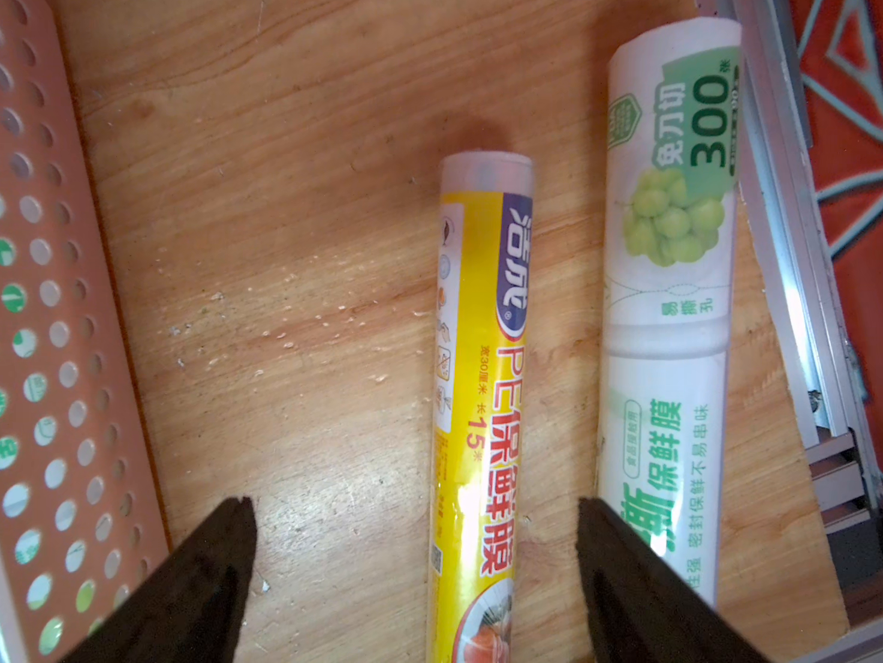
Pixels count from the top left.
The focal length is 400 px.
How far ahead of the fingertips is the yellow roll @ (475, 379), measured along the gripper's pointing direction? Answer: approximately 2.7 in
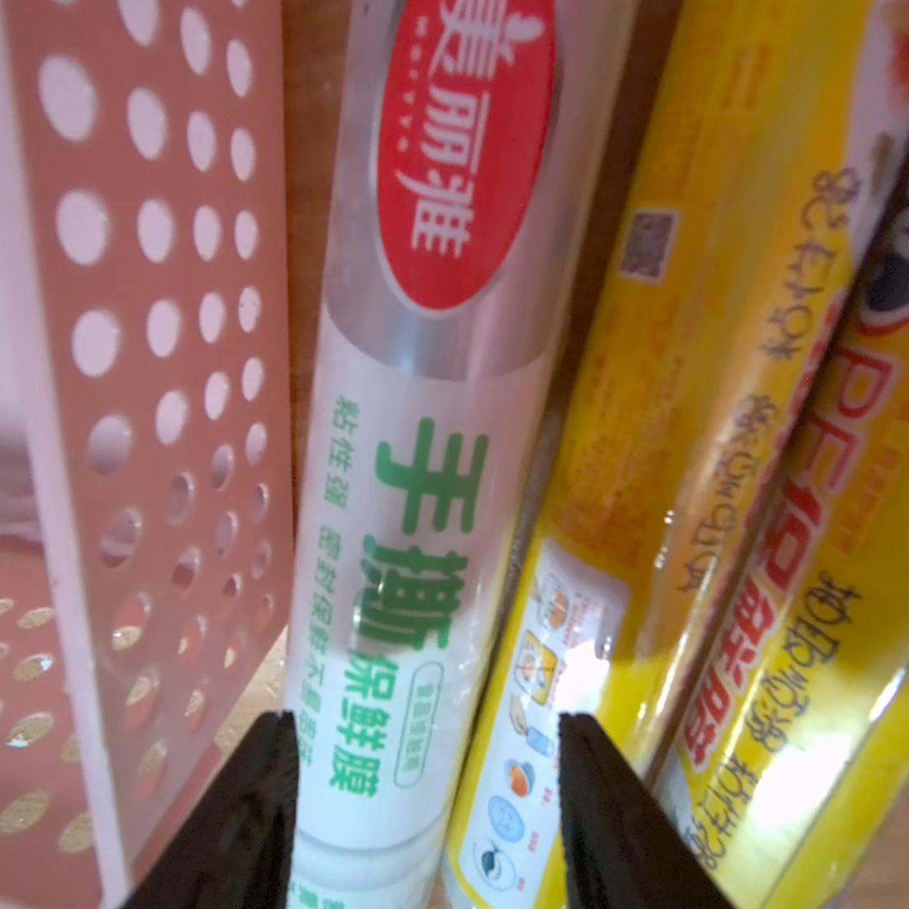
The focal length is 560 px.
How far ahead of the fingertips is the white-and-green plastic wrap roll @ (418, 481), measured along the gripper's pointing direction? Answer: approximately 0.9 in
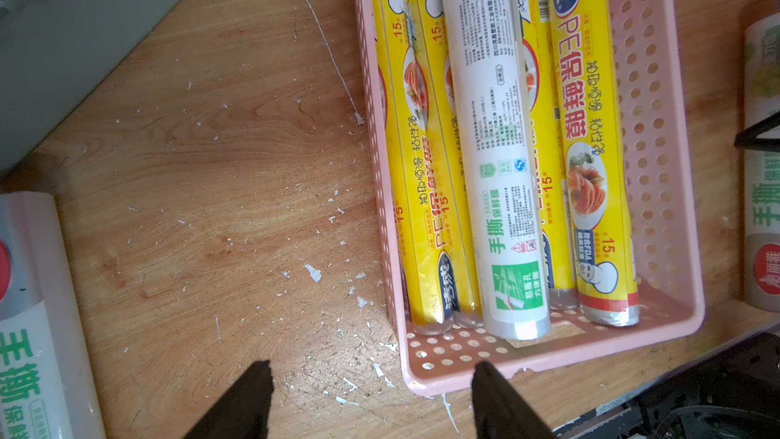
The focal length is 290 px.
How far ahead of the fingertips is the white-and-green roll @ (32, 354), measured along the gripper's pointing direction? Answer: approximately 2.9 in
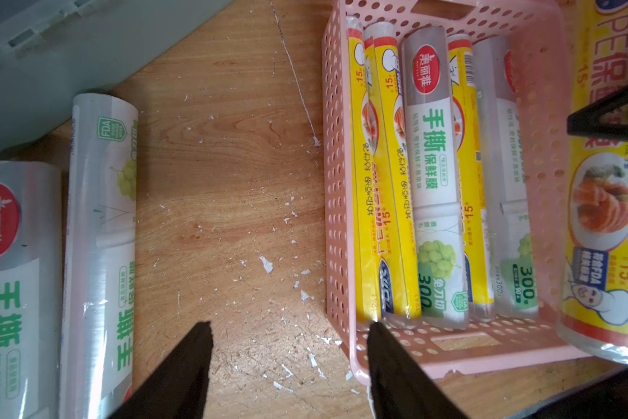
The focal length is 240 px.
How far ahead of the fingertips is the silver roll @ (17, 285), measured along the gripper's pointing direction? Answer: approximately 2.9 in
